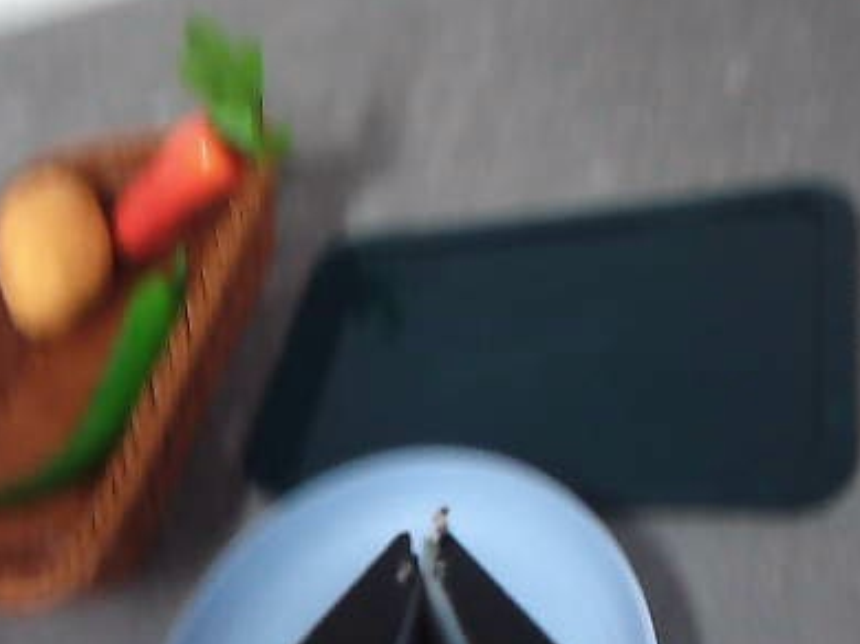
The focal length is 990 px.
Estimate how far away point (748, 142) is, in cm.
46.8
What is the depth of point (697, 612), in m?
0.355
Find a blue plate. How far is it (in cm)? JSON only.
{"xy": [521, 523], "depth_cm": 38.7}
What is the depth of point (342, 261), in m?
0.531
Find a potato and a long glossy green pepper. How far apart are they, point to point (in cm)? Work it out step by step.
Potato: at (49, 226), depth ≈ 53.1 cm
Long glossy green pepper: at (157, 298), depth ≈ 53.6 cm
Offset in the image plane ≈ 6.8 cm
Depth offset = 53.6 − 53.1 = 0.5 cm
Straight-line distance = √(offset in the image plane² + depth offset²) = √(6.8² + 0.5²) = 6.8 cm
